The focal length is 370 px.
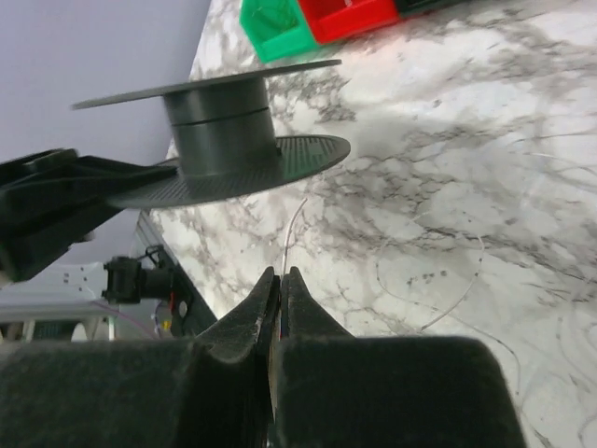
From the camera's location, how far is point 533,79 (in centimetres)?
29.8

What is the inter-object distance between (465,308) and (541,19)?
251mm

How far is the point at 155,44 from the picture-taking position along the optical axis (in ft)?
2.667

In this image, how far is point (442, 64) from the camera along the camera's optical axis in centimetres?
36.1

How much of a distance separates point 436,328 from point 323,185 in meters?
0.220

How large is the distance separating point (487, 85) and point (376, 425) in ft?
1.204

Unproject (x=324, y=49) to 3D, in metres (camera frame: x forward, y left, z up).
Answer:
(0.496, -0.031, 0.242)

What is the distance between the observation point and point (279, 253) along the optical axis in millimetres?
518

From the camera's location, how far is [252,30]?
523 mm

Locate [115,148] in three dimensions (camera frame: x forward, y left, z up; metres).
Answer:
(0.859, 0.441, 0.184)

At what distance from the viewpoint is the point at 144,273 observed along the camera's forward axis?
0.717 m

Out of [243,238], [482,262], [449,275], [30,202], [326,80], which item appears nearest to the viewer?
[30,202]

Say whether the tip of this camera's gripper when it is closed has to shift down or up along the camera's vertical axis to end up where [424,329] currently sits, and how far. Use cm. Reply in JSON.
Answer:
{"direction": "down", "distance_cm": 7.8}

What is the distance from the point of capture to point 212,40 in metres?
0.761

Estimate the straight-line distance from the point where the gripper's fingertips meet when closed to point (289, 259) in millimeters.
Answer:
351

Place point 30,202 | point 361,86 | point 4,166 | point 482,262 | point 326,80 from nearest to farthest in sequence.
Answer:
1. point 30,202
2. point 4,166
3. point 482,262
4. point 361,86
5. point 326,80

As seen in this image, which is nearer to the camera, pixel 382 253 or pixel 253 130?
pixel 253 130

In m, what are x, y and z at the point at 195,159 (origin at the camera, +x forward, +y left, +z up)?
(0.256, 0.074, 0.047)

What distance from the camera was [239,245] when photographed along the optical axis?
59.5 cm

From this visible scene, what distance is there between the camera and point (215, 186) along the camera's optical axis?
0.236 metres

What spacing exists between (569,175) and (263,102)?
9.28 inches

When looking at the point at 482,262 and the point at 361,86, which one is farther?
the point at 361,86

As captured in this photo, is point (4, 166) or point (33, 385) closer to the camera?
point (33, 385)

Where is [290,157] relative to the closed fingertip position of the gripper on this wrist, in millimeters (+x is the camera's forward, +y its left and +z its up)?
(118, 2, 70)

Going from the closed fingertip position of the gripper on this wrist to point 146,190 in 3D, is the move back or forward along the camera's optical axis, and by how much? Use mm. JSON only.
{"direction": "forward", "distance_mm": 111}

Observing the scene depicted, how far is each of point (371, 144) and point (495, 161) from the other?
0.140 m
